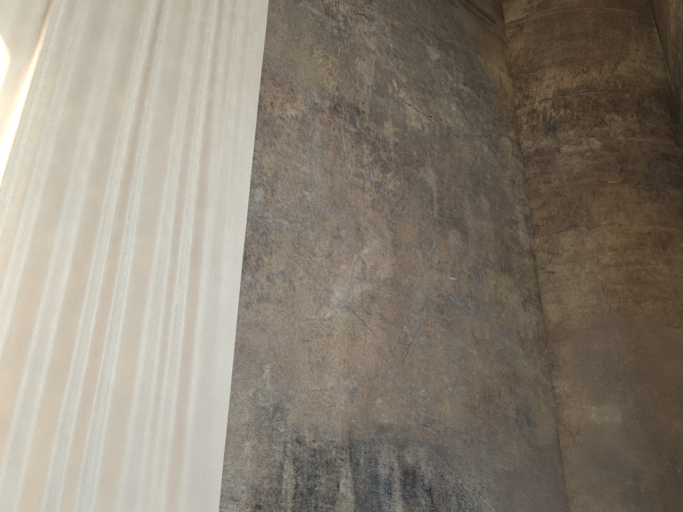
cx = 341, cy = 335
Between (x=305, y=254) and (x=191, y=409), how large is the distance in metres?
1.82

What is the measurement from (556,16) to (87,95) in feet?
24.0

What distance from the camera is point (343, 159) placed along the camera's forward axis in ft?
18.5

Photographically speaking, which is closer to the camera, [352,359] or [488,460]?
[352,359]

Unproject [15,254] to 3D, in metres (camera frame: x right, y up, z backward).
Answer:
(-1.89, 0.47, -3.38)

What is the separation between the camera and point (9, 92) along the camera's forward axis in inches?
146

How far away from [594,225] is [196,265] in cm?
514

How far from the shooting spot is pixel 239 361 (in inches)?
167

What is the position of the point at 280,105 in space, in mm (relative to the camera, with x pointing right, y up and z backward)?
(-557, 2096, -5350)

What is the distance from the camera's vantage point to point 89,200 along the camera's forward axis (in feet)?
12.4

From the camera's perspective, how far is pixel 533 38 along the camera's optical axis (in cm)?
850

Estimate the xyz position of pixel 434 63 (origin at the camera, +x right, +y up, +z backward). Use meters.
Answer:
(1.15, 3.35, -7.23)

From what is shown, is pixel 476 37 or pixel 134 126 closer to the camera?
pixel 134 126

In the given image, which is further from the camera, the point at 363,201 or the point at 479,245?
the point at 479,245

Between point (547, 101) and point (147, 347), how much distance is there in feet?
22.1

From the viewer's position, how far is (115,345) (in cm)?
359

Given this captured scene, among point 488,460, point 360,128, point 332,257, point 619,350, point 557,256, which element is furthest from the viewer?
point 557,256

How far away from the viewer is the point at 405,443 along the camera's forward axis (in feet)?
16.3

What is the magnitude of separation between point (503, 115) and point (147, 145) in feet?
17.6

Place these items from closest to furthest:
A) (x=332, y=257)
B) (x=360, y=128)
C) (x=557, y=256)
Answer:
1. (x=332, y=257)
2. (x=360, y=128)
3. (x=557, y=256)

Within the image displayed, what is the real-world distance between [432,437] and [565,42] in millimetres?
6403

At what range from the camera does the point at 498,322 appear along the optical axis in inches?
249

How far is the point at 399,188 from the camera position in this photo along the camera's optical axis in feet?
19.8
